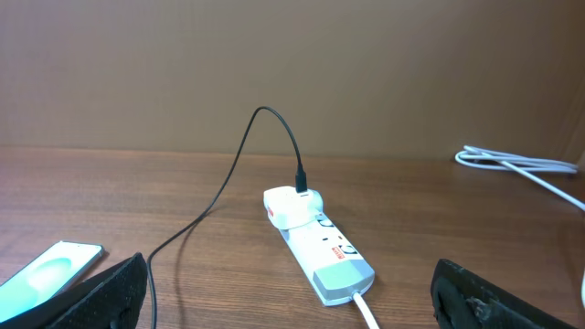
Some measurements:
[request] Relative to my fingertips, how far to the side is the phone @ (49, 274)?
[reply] 27 cm to the left.
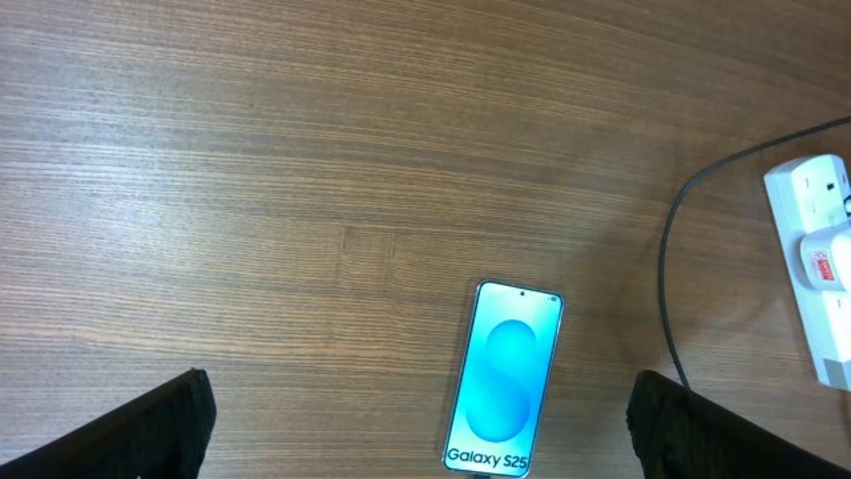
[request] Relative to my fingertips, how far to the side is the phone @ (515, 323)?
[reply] 7 cm to the right.
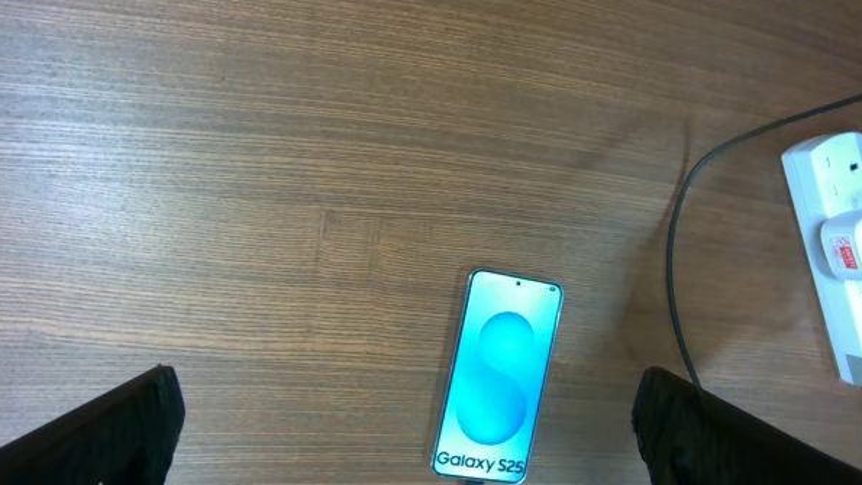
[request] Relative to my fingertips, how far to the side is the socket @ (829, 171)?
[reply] 32 cm to the right.
